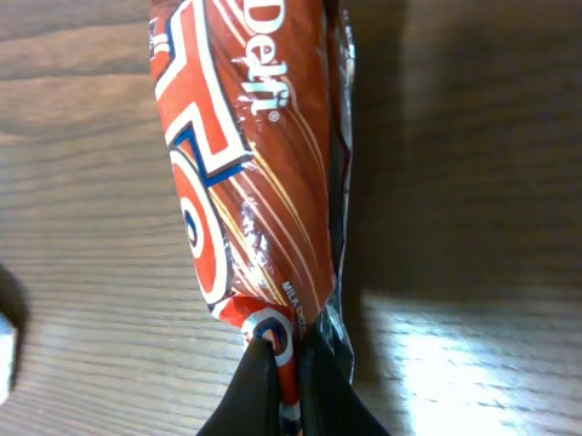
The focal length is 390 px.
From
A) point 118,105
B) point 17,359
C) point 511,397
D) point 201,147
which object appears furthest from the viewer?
point 17,359

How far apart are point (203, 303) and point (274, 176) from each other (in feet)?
0.233

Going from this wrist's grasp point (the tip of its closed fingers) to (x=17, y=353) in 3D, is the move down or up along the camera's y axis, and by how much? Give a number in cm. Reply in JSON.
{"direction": "down", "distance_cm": 2.8}

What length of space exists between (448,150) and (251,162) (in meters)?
0.048

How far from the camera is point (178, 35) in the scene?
76 mm

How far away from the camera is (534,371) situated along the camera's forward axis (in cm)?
9.5

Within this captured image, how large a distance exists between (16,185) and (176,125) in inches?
4.48

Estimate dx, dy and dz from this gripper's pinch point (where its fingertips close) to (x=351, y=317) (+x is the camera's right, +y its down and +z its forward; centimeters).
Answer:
(2.0, -0.7, 1.6)

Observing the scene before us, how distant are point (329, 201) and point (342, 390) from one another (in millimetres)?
36

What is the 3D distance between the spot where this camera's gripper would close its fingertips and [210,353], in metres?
0.046

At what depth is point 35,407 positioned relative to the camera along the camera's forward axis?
180 millimetres

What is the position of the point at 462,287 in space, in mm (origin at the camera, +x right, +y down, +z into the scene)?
(42, 17, 98)

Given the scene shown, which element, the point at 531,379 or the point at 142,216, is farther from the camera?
the point at 142,216

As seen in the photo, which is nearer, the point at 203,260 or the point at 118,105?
the point at 203,260

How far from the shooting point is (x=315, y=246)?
0.079m

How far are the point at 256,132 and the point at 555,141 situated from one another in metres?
0.064

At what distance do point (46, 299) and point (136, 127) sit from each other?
0.294 ft

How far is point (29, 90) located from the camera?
14.0 cm

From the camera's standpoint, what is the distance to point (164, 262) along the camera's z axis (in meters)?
0.132

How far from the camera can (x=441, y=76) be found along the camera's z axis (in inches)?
3.55

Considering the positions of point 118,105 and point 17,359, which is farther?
point 17,359

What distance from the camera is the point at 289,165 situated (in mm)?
74

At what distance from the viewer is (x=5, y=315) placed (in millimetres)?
174

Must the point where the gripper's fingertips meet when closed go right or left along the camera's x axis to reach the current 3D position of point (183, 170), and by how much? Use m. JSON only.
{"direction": "left", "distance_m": 0.019}

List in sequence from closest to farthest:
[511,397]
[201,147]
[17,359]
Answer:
[201,147] < [511,397] < [17,359]

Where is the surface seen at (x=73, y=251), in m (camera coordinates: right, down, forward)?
(-0.084, 0.013, 0.148)

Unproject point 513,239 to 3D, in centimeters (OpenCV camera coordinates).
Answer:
(5.1, 0.5, 9.1)
